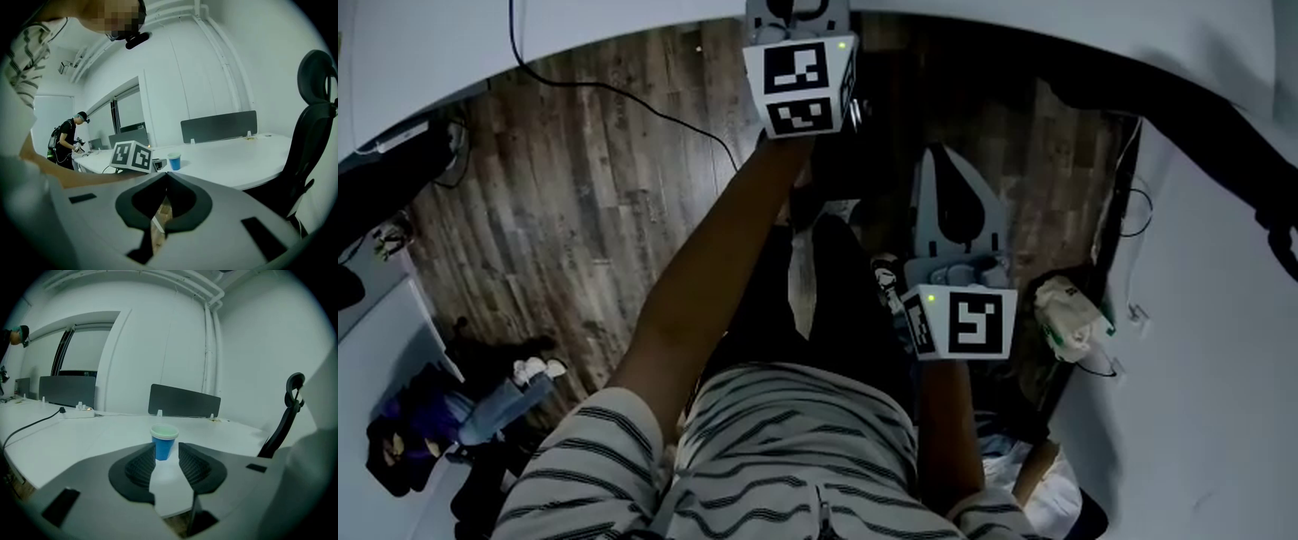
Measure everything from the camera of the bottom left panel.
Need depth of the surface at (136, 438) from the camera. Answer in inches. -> About 10.8in.
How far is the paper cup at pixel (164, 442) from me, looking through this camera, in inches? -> About 6.9in.
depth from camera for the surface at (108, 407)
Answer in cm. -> About 57.7cm.
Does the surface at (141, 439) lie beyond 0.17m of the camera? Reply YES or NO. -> YES.
